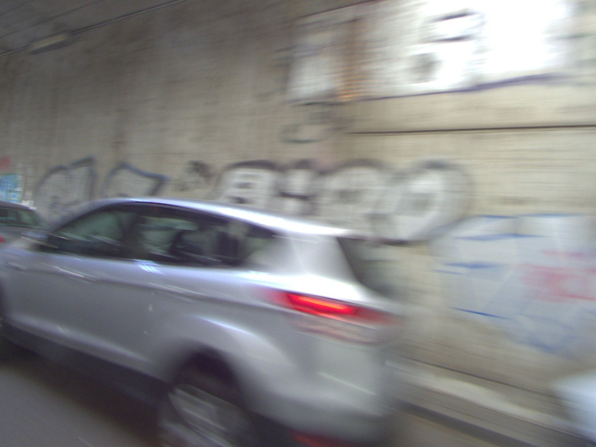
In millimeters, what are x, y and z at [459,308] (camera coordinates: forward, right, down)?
(3869, 1669, 847)

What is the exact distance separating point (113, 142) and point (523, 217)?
662cm

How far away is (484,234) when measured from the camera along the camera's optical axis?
12.6 feet

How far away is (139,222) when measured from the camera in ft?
9.03

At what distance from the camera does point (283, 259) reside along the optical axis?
212 centimetres

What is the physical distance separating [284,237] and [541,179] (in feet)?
9.45

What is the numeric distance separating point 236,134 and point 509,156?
11.4 feet

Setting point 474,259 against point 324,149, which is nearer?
point 474,259

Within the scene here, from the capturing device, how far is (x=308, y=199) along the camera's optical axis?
4721mm

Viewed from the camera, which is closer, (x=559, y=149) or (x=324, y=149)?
(x=559, y=149)

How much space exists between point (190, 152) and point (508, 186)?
440 cm

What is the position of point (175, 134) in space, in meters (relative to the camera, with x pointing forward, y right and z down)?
(6.05, -2.04, -1.42)

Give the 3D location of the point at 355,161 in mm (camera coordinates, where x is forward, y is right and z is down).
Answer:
(4479, 681, -717)

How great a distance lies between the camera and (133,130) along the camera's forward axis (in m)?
6.56

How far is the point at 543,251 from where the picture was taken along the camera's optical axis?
3597mm

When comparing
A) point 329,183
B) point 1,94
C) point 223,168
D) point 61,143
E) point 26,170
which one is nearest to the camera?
point 329,183

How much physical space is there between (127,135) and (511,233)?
20.3ft

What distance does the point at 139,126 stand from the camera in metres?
6.49

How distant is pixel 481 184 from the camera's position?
3874 millimetres

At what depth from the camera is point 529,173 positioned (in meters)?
3.71

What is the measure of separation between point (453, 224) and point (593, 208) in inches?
45.2

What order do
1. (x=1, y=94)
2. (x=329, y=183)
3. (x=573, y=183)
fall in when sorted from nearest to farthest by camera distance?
1. (x=573, y=183)
2. (x=329, y=183)
3. (x=1, y=94)

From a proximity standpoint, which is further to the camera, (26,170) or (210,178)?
(26,170)
